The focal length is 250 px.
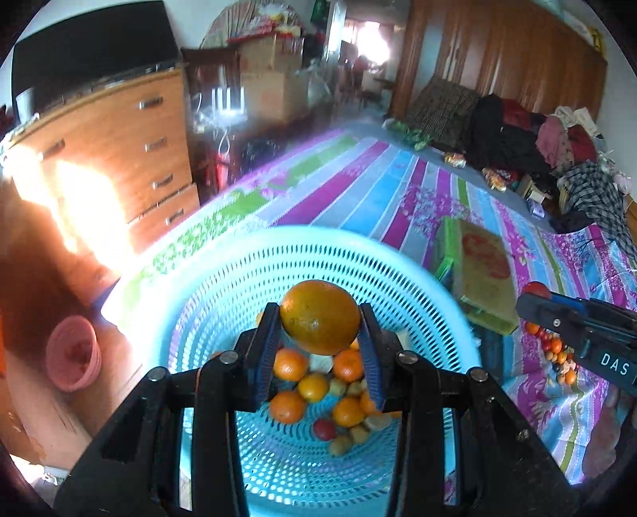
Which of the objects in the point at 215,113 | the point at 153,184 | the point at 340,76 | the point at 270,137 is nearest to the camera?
the point at 153,184

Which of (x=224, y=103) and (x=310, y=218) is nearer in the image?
(x=310, y=218)

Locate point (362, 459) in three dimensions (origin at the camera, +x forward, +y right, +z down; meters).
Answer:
(0.202, 0.055, 0.237)

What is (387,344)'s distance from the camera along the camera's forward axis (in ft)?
0.274

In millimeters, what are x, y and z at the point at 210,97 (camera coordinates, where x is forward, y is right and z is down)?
(1158, -630, -945)

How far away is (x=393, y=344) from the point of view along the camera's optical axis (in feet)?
0.273

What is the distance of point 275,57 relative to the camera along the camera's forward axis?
1111 mm

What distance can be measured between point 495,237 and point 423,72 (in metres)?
1.873

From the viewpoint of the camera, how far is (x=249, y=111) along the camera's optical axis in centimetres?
134.9

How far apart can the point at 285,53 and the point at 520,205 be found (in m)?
1.644

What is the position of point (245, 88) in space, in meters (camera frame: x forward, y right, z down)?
(1.252, -0.440, -1.054)

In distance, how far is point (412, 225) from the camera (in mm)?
575

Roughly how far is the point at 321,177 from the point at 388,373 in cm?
64.0

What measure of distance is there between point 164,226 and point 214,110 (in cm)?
71.2

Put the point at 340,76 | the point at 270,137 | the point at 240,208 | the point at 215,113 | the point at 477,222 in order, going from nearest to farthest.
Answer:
1. the point at 240,208
2. the point at 477,222
3. the point at 215,113
4. the point at 270,137
5. the point at 340,76

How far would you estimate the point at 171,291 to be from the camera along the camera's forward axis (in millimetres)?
216

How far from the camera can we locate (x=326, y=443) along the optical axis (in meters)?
0.220

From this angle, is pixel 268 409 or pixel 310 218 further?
pixel 310 218

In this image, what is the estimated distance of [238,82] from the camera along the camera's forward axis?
1241mm

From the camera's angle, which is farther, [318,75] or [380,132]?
[318,75]

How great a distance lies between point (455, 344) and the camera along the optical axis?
0.241 metres

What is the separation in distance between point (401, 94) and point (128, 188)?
2.047 metres

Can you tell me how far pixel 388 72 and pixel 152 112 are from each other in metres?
2.043
